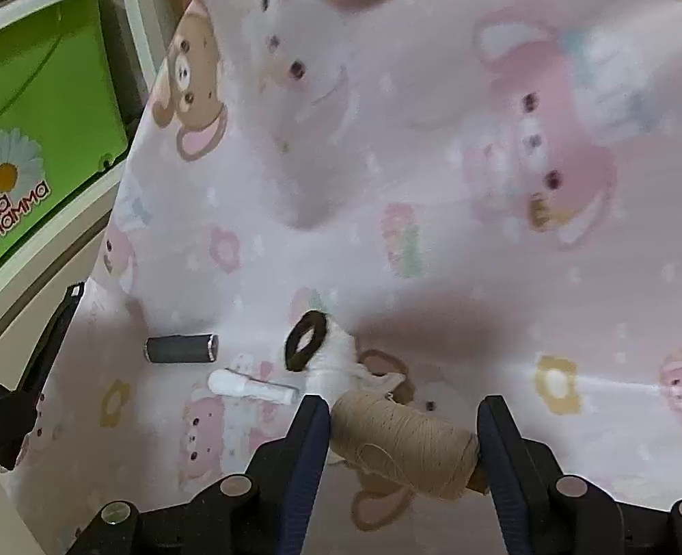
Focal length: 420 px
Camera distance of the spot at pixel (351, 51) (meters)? It's roughly 0.153 metres from the lens.
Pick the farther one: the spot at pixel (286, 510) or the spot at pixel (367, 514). The spot at pixel (367, 514), by depth.
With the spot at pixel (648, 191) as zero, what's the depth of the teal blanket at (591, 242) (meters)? This photo doesn't show any teal blanket.
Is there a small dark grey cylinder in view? yes
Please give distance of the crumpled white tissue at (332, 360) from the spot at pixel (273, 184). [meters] approx 0.095 metres
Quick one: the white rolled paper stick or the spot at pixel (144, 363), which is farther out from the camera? I think the spot at pixel (144, 363).
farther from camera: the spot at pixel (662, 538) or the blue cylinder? I'd need a view that shows the blue cylinder, and this one doesn't.
